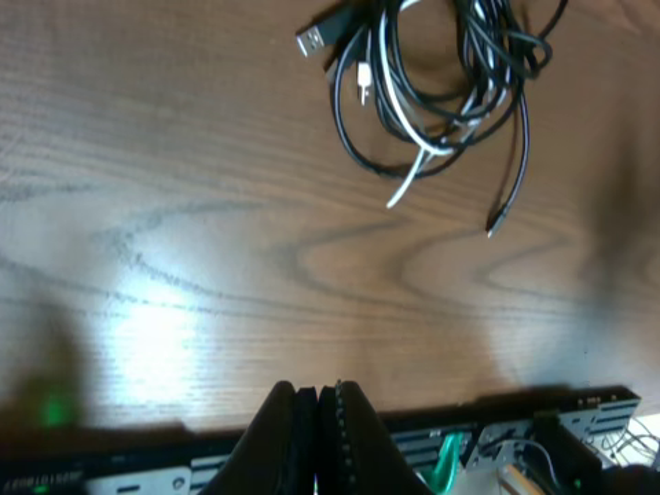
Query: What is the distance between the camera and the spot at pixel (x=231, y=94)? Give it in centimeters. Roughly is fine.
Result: 26 cm
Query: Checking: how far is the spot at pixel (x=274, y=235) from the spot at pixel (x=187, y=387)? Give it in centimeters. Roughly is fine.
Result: 14 cm
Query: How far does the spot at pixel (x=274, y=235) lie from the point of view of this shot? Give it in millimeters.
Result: 313 mm
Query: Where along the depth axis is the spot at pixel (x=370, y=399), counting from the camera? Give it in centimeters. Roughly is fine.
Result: 42 cm
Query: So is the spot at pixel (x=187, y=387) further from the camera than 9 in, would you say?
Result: yep
